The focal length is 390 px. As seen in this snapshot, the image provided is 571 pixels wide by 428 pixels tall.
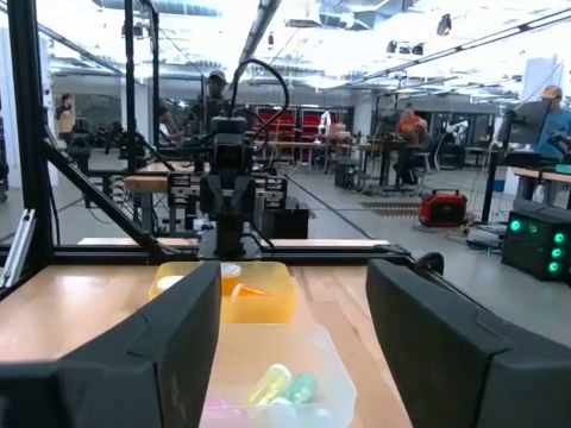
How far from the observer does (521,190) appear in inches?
153.26

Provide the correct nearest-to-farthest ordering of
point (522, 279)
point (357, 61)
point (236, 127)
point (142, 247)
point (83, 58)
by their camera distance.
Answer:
point (236, 127)
point (142, 247)
point (522, 279)
point (83, 58)
point (357, 61)

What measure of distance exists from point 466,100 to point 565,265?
2.841 m

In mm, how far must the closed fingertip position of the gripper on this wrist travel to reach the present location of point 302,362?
379

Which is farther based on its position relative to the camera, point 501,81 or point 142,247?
point 501,81

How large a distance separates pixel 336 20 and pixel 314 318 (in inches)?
199.00

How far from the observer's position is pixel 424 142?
206.50 inches

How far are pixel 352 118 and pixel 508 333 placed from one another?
17.956ft

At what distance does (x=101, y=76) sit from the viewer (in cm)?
434.9

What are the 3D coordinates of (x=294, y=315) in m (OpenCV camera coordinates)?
(0.012, 0.149, 0.569)

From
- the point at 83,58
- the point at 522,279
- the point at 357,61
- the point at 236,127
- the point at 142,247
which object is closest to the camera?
the point at 236,127

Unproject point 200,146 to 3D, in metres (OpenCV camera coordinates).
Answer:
(-0.142, -0.112, 0.640)

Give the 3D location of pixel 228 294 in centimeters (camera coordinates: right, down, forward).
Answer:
(-8.3, 11.7, 56.1)

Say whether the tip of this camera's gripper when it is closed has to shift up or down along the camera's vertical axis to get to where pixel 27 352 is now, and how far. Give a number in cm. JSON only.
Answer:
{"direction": "down", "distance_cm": 14.2}

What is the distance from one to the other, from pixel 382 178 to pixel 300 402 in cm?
511.3

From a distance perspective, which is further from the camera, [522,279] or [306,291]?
[522,279]

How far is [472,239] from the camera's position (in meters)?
4.008

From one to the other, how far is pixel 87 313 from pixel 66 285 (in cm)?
11.6

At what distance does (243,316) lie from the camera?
53.0 cm

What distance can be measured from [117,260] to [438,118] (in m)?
5.416

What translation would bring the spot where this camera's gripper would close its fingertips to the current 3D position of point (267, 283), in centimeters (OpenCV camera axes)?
(-3.3, 8.6, 47.3)

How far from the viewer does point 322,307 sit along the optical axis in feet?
1.975

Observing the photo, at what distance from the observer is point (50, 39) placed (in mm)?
4195

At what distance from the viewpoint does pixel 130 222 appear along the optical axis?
0.702 metres

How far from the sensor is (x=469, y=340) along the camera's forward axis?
0.067m

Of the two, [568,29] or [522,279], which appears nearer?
[522,279]

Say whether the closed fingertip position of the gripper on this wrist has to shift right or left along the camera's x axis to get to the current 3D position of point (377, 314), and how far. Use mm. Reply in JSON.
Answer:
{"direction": "right", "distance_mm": 19}
